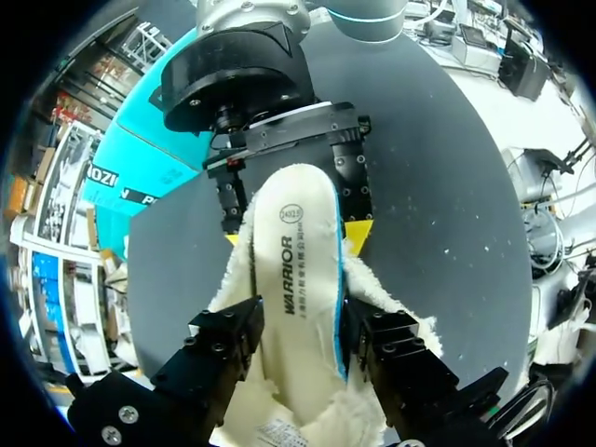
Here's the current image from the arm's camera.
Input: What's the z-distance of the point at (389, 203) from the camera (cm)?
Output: 15.5cm
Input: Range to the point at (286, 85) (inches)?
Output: 2.9in
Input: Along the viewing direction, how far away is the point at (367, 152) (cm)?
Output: 17.1cm
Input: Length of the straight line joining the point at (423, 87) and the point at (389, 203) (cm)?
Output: 17.9cm
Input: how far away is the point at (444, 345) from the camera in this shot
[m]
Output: 0.112m
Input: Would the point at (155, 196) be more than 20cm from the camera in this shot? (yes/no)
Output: yes
